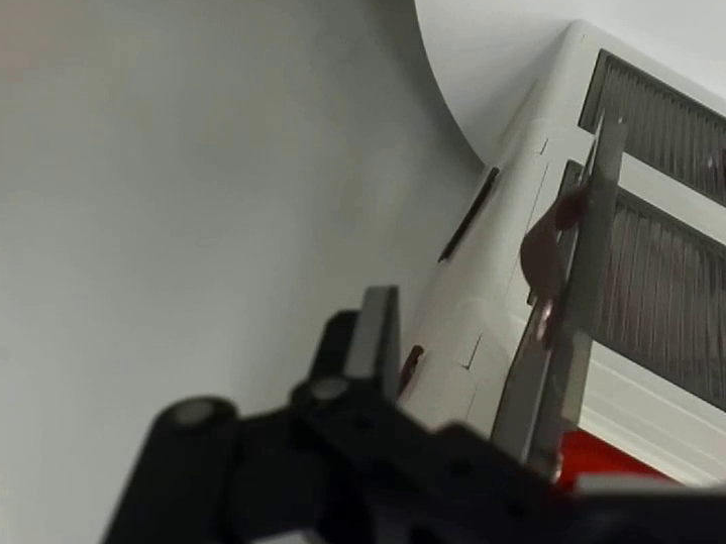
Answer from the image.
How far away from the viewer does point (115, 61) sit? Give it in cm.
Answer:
103.0 cm
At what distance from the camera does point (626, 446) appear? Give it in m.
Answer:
0.445 m
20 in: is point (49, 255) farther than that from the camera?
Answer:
Yep
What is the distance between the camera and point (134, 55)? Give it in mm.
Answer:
1050 mm
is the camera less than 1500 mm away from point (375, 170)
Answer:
Yep
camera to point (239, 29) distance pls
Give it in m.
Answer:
1.163 m
